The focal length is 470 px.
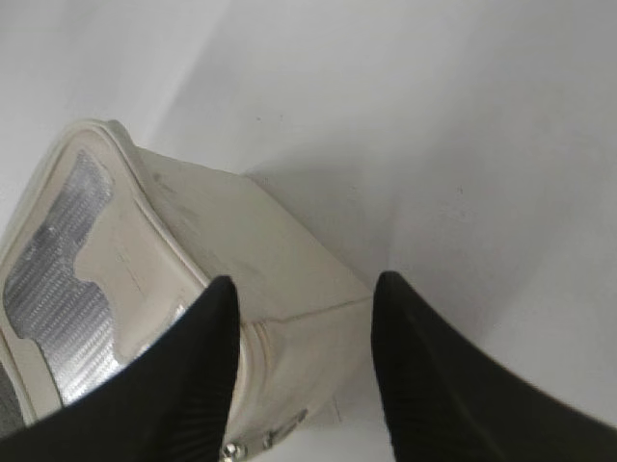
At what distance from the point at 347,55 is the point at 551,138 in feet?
0.436

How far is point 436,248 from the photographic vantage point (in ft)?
0.846

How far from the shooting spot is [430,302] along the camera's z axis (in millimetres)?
255

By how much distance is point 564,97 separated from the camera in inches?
9.31

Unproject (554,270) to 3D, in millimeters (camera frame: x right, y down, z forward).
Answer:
(117, 28, 228)

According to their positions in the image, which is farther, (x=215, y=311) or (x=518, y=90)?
(x=518, y=90)

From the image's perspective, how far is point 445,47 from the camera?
271mm

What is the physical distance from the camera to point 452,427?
63 mm

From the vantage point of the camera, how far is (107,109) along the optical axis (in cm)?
41.6

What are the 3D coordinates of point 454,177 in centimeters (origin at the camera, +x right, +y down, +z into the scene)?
(7.8, -2.0, 25.9)

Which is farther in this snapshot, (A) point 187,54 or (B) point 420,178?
(A) point 187,54

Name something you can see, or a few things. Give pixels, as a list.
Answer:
- bag (223,260)

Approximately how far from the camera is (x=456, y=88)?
0.265 meters

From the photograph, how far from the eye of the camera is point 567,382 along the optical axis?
0.719ft

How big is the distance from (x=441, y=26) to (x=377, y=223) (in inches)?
4.71

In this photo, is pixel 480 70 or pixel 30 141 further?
pixel 30 141

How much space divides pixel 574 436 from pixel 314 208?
24.6 centimetres

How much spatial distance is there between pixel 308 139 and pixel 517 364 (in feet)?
0.583
